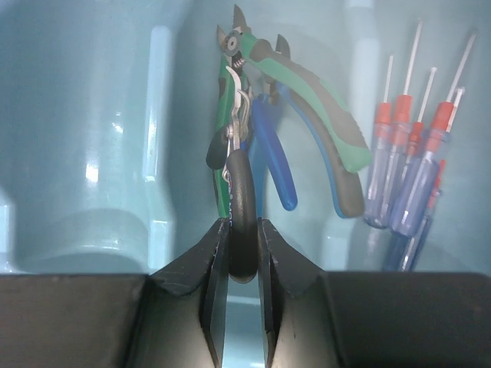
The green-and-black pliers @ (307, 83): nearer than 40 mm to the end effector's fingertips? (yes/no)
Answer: No.
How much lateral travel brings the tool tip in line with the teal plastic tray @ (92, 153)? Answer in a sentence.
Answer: The left/right displacement of the teal plastic tray @ (92, 153) relative to the tool tip is 127 mm left.
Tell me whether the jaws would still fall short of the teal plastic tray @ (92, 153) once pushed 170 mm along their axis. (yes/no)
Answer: No.
